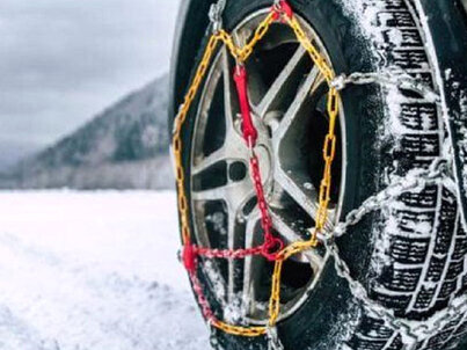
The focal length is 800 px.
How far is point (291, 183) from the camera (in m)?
1.028
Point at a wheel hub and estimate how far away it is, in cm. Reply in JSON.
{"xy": [277, 165], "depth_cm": 104.6}
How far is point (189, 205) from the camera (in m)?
1.253
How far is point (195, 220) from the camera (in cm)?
125.0
